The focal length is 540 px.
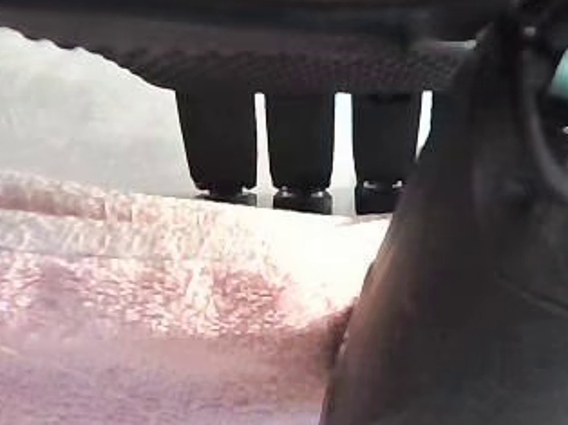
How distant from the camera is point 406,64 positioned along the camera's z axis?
64 millimetres

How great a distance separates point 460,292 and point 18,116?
17.3 centimetres

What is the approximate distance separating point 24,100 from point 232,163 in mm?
112

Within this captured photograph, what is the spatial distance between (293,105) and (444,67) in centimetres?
5.2

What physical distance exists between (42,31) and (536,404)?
2.85 inches

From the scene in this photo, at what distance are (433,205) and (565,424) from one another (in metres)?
0.033

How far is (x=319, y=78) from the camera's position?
7.6 cm

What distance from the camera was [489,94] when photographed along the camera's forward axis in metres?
0.053

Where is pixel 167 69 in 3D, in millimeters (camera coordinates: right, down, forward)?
(-16, -20, 80)

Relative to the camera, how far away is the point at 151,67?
8.1 cm

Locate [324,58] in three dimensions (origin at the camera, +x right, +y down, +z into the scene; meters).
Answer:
(0.005, -0.018, 0.065)

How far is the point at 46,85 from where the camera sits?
0.646ft

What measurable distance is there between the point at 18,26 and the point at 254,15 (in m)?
0.028

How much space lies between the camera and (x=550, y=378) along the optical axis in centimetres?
5.9

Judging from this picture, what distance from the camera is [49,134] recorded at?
0.190m

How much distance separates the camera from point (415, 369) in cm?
7.0

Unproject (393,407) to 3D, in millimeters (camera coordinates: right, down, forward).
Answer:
(16, 28, 76)

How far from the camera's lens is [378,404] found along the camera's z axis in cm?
7.8
